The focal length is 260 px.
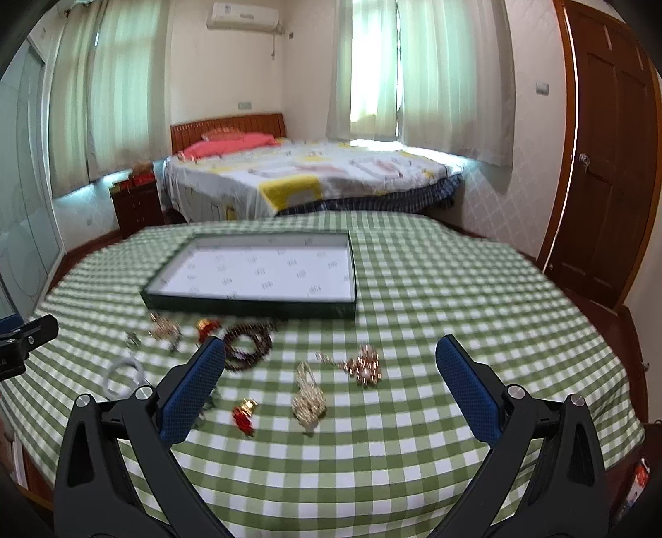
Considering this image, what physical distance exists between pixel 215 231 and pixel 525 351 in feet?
2.236

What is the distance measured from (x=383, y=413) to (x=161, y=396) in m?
0.207

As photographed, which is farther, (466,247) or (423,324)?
(466,247)

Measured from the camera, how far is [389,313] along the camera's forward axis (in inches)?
13.33

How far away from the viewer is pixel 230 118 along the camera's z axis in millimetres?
2274

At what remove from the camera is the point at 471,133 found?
4.350 ft

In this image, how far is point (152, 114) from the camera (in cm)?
164.6

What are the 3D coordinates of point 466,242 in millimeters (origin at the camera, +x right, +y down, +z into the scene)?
(319, -59, 539)

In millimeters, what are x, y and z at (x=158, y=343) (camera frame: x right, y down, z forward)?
(-232, 102, 275)

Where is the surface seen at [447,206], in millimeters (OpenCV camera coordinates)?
(844, -437, 1676)

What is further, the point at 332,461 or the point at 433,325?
the point at 433,325

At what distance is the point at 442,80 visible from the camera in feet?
4.082

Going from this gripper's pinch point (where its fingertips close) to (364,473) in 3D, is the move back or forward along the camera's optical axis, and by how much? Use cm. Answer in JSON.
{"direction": "forward", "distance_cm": 2.9}

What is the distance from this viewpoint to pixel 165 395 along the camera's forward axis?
0.063 metres

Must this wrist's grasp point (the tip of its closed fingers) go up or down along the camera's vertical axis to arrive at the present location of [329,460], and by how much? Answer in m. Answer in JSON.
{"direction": "down", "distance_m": 0.127}

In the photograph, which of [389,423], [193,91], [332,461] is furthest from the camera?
[193,91]

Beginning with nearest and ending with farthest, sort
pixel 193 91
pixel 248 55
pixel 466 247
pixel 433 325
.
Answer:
1. pixel 433 325
2. pixel 466 247
3. pixel 193 91
4. pixel 248 55

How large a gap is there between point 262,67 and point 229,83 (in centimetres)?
48.5

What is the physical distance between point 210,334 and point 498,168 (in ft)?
5.865

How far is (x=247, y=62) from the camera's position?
2110mm

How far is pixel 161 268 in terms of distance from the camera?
37.6cm

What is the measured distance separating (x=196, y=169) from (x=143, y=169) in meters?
1.083

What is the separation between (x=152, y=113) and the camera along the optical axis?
1.642m

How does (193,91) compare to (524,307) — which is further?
(193,91)

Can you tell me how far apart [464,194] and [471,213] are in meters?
0.145

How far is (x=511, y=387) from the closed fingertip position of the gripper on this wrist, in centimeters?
9.0

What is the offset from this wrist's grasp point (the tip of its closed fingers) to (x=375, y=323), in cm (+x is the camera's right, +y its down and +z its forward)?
(5.7, 3.7, 19.2)
